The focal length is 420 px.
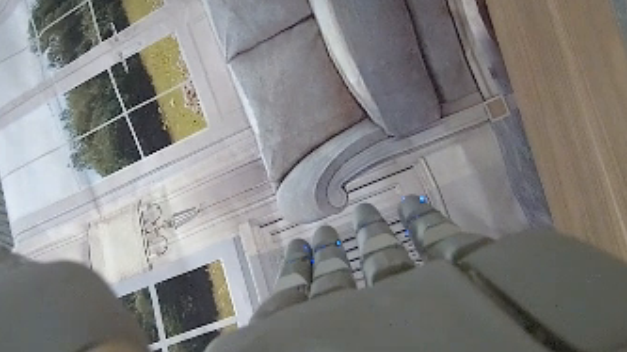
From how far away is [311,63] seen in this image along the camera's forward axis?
0.625 metres

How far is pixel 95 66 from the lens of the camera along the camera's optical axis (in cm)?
67.2

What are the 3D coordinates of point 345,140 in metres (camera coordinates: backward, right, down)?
(-0.612, 0.043, -0.047)

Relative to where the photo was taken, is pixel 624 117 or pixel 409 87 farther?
pixel 409 87

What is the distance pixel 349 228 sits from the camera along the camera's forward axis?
0.599 m

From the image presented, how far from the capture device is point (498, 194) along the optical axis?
1.884 ft

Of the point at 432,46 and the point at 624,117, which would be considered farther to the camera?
the point at 432,46

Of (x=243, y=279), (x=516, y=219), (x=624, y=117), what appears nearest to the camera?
(x=624, y=117)

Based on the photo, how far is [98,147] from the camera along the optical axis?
2.232 ft

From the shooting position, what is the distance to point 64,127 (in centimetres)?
68.5

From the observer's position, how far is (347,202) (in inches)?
23.79

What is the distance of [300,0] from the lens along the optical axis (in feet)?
2.043

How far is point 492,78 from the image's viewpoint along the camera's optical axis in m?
0.586

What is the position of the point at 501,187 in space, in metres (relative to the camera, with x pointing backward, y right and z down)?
(-0.574, 0.243, 0.014)

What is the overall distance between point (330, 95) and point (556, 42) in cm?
28.5

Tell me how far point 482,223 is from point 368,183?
0.155 meters

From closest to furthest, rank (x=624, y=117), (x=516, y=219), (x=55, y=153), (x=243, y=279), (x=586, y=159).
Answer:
(x=624, y=117) < (x=586, y=159) < (x=516, y=219) < (x=243, y=279) < (x=55, y=153)

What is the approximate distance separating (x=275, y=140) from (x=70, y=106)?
366 mm

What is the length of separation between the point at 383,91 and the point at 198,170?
30.4cm

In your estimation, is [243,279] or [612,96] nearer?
[612,96]

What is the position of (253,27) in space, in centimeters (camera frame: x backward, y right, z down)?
(-63.3, -9.4, -20.7)

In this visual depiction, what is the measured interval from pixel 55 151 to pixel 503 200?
2.328 feet

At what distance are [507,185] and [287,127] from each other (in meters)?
0.309
